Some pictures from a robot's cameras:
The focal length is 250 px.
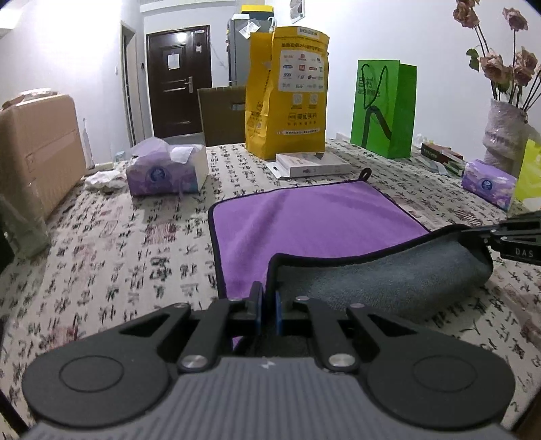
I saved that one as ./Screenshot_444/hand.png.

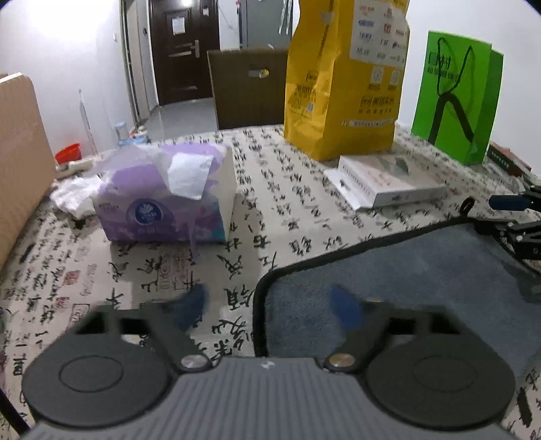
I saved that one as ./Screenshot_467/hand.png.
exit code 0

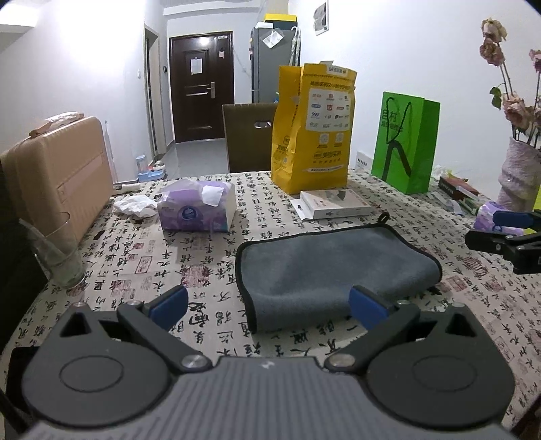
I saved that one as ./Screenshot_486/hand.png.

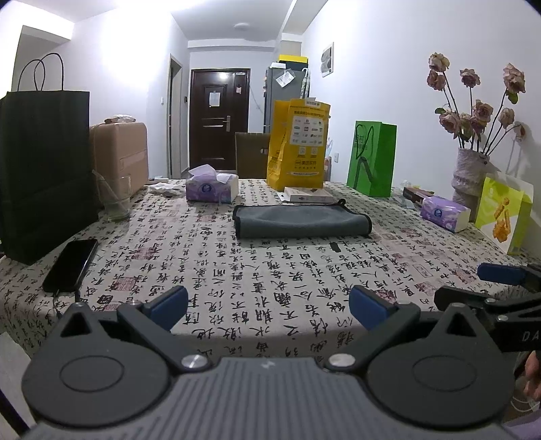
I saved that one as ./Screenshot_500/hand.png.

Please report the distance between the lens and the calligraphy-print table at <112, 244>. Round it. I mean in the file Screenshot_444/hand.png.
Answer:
About 0.29 metres from the camera.
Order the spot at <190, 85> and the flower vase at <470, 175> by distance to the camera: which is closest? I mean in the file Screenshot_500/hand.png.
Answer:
The flower vase at <470, 175> is closer to the camera.
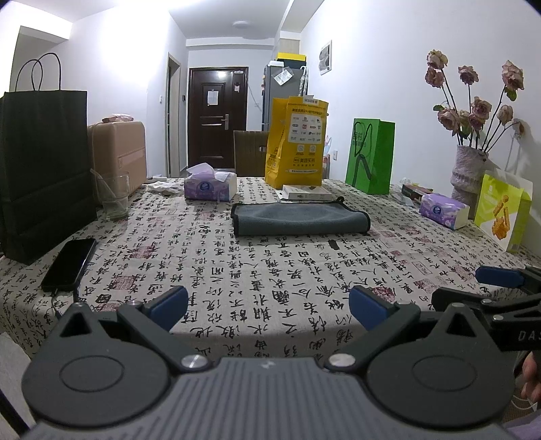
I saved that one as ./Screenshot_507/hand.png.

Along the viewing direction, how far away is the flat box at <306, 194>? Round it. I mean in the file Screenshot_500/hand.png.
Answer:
Roughly 0.73 metres from the viewpoint.
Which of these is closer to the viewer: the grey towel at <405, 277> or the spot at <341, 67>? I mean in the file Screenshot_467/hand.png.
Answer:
The grey towel at <405, 277> is closest.
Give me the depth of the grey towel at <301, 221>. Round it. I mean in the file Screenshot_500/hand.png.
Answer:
It's 0.55 metres away.
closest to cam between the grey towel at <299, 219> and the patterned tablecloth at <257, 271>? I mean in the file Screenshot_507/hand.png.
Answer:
The patterned tablecloth is nearer.
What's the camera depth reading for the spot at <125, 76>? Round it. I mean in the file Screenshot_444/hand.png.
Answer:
Depth: 2.68 metres.
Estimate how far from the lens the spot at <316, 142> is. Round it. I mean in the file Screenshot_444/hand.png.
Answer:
0.59 metres from the camera.
